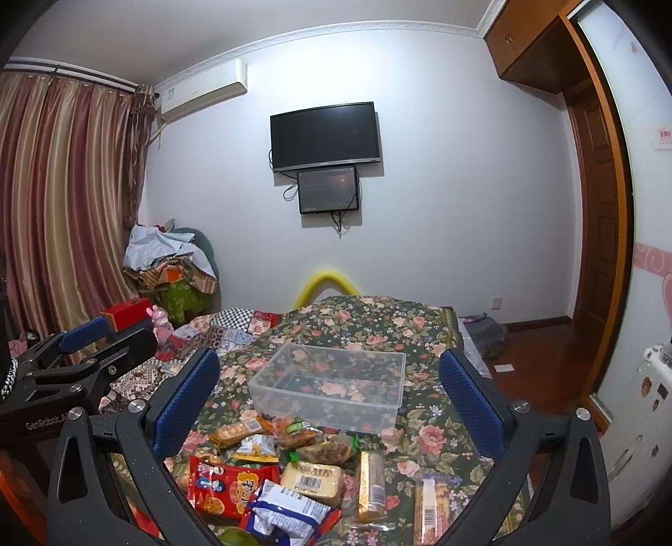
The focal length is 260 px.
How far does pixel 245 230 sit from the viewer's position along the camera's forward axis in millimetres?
1832

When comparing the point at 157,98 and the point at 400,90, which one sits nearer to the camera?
the point at 400,90

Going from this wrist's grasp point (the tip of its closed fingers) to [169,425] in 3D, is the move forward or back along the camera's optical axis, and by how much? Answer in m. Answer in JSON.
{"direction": "back", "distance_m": 0.065}

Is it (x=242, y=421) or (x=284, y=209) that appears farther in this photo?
(x=284, y=209)

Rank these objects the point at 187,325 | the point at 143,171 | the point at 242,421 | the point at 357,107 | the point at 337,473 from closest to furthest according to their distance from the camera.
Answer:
the point at 337,473, the point at 242,421, the point at 187,325, the point at 357,107, the point at 143,171

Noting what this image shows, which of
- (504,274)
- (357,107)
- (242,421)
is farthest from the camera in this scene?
(504,274)

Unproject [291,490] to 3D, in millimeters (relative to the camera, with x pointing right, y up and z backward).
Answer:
(-43, -248, -229)

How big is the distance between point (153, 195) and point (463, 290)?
2.704 metres

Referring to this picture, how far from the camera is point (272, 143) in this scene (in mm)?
1576

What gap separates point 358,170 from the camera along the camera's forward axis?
5.263 ft

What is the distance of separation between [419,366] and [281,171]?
1.496 meters

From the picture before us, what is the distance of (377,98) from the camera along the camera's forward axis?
144.7 cm

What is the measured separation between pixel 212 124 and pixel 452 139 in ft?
5.935

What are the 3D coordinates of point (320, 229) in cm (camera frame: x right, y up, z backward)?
(-5.4, 33.4, -174.7)

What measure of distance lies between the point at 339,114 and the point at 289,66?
0.635 meters

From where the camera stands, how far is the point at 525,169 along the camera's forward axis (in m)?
1.369

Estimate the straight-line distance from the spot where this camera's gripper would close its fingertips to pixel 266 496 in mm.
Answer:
242

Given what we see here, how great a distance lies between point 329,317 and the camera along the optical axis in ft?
2.890

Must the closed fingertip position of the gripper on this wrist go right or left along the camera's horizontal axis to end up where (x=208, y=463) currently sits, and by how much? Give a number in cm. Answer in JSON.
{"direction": "left", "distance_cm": 16.1}

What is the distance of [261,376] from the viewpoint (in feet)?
1.423

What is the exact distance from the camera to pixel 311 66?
1.444 metres

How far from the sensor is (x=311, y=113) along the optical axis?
1484mm

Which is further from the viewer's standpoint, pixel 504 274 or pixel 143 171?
pixel 143 171

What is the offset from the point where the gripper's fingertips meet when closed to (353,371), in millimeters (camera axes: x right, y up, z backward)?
(51, -152, -378)

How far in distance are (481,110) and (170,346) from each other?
2419mm

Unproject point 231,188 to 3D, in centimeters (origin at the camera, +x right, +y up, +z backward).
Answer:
(-72.7, 67.7, -177.4)

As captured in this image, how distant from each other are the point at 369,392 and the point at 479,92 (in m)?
2.058
